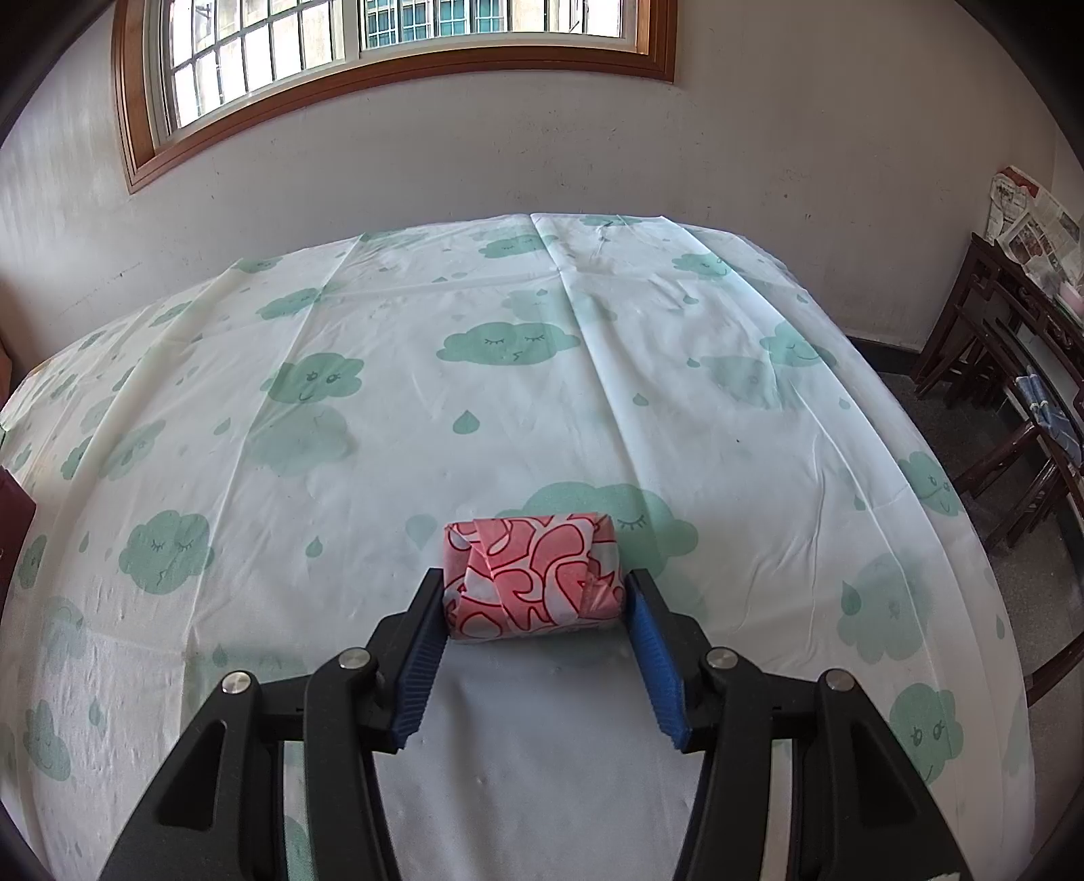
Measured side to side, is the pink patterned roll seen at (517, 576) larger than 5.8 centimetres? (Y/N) N
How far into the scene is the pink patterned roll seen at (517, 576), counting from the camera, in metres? Depth: 0.105 metres.
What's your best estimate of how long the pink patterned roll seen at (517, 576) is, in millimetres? Approximately 46 millimetres.
